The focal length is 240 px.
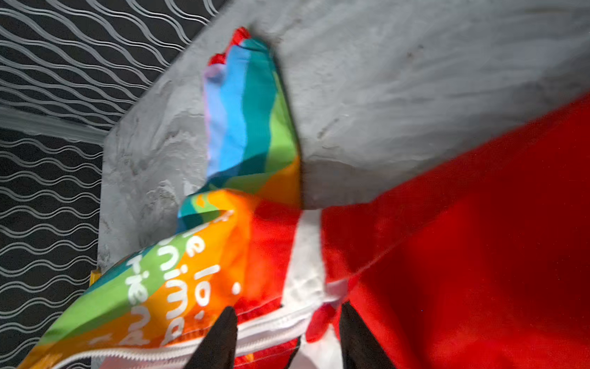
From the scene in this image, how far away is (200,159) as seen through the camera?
0.330 m

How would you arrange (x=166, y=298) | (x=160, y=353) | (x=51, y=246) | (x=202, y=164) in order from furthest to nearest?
(x=51, y=246), (x=202, y=164), (x=166, y=298), (x=160, y=353)

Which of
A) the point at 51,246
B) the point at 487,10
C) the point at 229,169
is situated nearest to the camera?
the point at 487,10

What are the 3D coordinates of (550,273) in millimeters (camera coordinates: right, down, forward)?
(116, 38, 111)

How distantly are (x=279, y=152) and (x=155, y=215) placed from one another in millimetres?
300

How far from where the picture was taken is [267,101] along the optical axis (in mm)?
230

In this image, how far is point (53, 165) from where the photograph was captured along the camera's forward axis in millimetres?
613

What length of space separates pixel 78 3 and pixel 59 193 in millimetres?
493

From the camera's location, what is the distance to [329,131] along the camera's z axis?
20.6cm

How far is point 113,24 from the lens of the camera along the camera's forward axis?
0.381 m

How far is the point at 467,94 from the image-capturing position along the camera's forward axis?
5.82 inches

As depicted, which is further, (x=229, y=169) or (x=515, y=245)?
(x=229, y=169)

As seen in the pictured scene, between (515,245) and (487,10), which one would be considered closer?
(515,245)

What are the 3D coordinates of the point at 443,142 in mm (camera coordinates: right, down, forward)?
(94, -25, 153)

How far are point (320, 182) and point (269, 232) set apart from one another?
70 mm

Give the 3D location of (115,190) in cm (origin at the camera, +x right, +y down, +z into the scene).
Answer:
(-42.8, 1.3, 54.7)

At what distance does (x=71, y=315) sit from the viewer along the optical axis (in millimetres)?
234

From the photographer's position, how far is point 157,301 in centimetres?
21.4

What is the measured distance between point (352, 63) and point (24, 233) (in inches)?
31.95

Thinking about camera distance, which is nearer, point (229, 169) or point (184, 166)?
point (229, 169)

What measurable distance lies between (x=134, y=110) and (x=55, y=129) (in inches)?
11.92

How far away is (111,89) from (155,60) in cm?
16.0

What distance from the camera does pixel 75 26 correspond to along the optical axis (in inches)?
14.85
